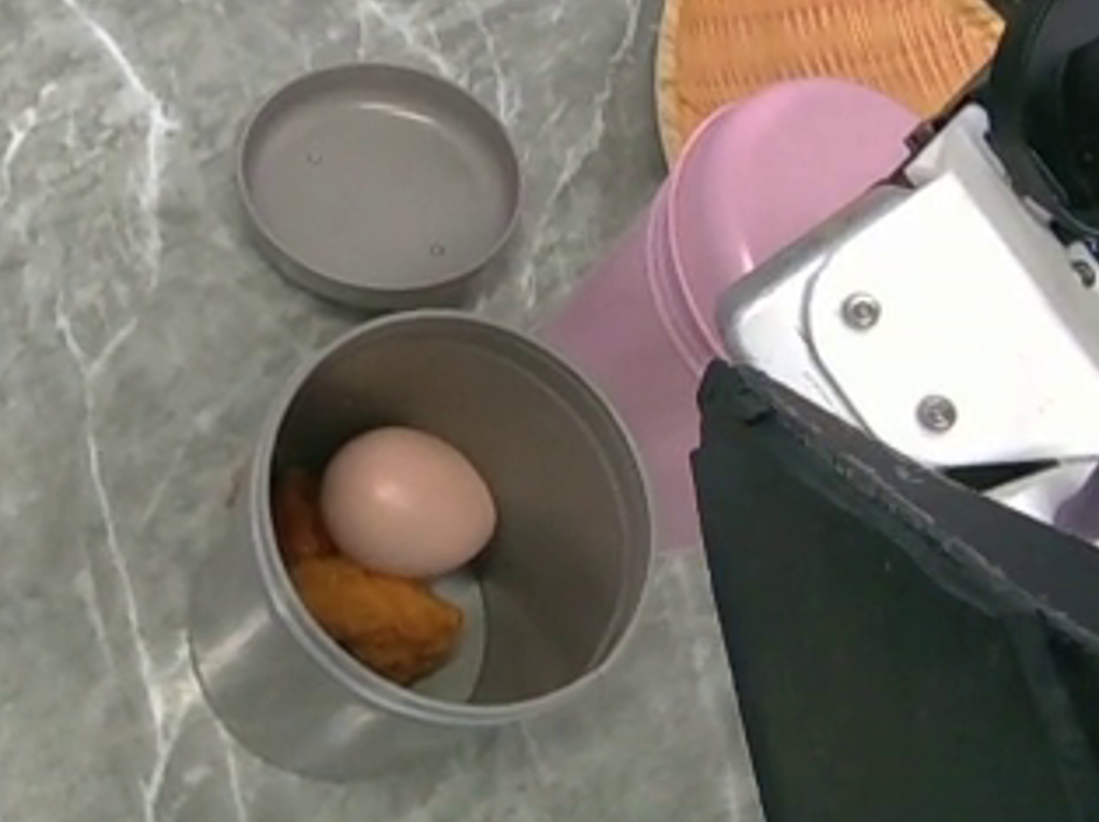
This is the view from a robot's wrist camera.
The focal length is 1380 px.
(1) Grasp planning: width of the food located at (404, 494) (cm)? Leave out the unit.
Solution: 5.7
